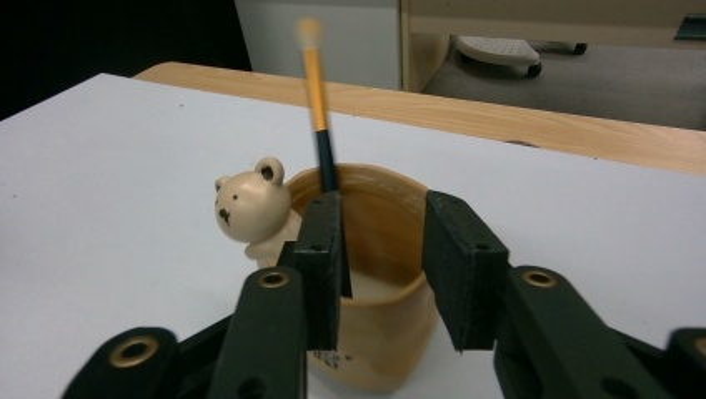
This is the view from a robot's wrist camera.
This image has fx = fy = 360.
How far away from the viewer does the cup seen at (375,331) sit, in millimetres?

121

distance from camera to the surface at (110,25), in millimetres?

1019

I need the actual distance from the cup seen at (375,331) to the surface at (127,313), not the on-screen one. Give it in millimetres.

164

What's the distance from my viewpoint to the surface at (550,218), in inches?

8.9

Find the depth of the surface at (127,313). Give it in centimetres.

20.8

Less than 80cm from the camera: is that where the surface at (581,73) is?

no

